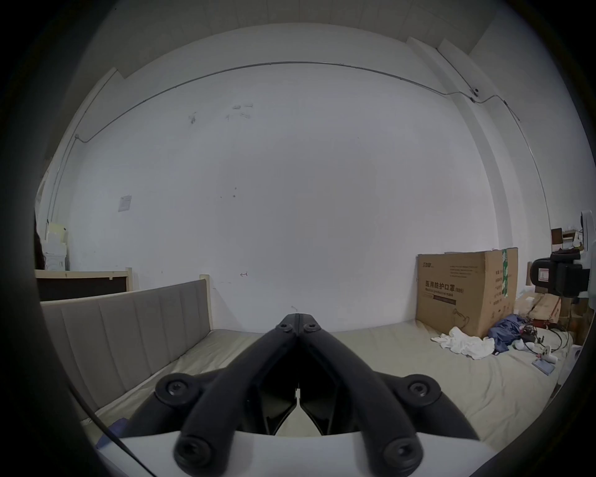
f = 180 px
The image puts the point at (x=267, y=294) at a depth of 1103 millimetres.
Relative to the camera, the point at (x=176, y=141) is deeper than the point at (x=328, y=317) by 169 millimetres.
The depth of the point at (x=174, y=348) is 599 millimetres.
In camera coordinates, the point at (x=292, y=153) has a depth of 1205 millimetres.
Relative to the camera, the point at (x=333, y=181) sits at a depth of 1178 millimetres.
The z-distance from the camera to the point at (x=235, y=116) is 1259 millimetres.
